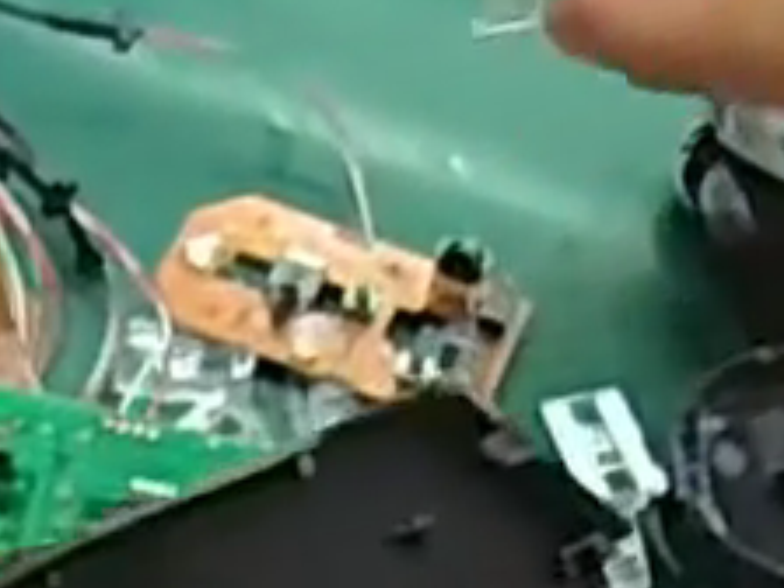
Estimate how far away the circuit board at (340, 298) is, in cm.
40.9
